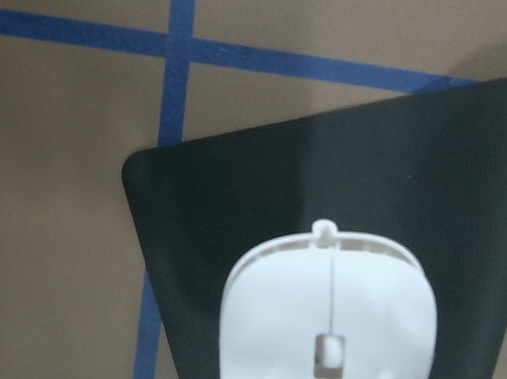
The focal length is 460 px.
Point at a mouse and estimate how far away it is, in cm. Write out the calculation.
Pixel: (328, 317)
Opposite edges: (221, 311), (435, 311)
Span in the image = 435 − 221 = 214 px
Actual span ≈ 6.7 cm
Depth = focal length × actual span / span in the image = 460 × 6.7 / 214 = 14.4 cm
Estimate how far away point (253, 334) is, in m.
0.138
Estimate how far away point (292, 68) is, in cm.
20.1
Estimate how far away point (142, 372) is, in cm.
22.2
